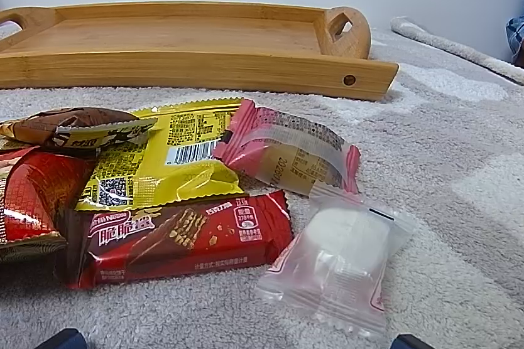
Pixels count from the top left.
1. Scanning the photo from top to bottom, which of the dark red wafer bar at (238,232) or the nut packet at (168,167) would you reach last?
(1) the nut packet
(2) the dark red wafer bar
(2) the dark red wafer bar
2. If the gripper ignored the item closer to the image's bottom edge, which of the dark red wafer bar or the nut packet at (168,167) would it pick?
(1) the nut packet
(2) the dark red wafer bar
(1) the nut packet
